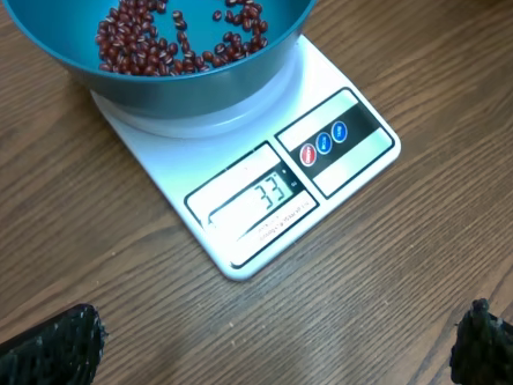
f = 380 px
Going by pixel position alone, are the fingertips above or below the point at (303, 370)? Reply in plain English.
The fingertips appear above the point at (303, 370) in the shot.

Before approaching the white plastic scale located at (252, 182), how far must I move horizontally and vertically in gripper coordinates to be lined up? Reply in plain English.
You'd move 21 millimetres to the left and 26 millimetres down.

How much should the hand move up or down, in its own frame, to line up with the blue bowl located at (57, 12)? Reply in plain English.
The up/down offset of the blue bowl located at (57, 12) from the tool axis, in the tool frame, is 72 millimetres up.

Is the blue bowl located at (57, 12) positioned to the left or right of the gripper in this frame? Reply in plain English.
Left, judging by the image.

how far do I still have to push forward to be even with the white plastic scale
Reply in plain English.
Around 148 millimetres to go.

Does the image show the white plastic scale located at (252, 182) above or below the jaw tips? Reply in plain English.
In the image, the white plastic scale located at (252, 182) is above the jaw tips.

